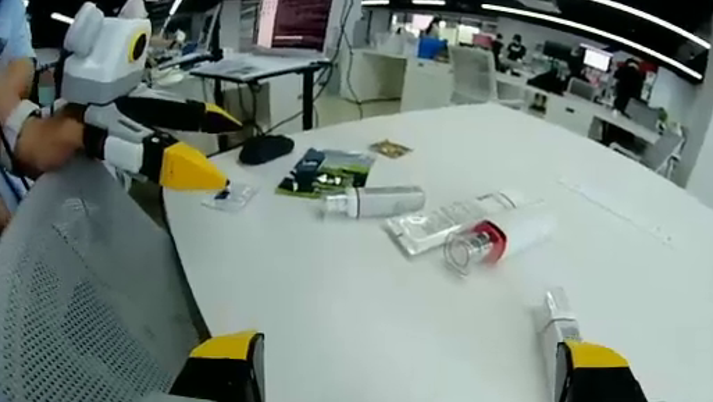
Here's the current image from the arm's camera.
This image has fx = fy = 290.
To push the packaged tube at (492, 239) away from the small bottle at (353, 202), which side of the packaged tube does my hand go on, right or left, from the camera's view?

left

Which way in the image should the packaged tube be dragged so it ends up nearer the small bottle at (353, 202), left or right?

left

